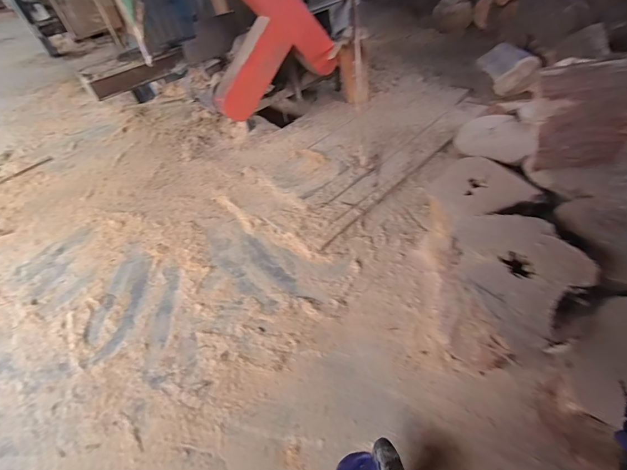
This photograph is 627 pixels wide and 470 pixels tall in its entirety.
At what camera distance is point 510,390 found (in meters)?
1.34

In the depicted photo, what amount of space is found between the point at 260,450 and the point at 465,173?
1545 mm

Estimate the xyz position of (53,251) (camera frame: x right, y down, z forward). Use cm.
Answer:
(-181.6, 11.3, 225.3)

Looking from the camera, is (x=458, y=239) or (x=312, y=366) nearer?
(x=458, y=239)

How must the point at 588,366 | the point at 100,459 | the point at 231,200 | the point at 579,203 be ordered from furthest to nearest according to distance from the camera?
the point at 231,200 > the point at 100,459 > the point at 579,203 > the point at 588,366

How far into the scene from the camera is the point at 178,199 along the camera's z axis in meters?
2.52

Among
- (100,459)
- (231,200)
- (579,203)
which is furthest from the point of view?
(231,200)

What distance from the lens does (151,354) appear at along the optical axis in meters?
1.67

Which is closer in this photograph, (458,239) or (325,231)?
(458,239)

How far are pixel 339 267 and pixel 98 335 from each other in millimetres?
1396

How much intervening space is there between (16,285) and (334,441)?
7.199 ft

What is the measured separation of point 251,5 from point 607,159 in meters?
2.43

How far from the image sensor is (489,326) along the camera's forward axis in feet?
3.40

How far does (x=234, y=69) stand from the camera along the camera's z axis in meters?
2.56

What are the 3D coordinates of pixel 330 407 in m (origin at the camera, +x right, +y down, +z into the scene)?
(0.074, 0.768, 1.418)

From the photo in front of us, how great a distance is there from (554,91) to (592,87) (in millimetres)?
118

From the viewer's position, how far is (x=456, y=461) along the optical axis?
124.6 cm

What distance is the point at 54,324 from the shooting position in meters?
1.86

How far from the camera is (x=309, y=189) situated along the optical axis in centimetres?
240.6

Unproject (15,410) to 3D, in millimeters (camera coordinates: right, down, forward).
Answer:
(-1449, 853, 1570)

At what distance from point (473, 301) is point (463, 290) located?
0.06 m

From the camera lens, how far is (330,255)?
77.99 inches

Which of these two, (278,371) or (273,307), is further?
(273,307)
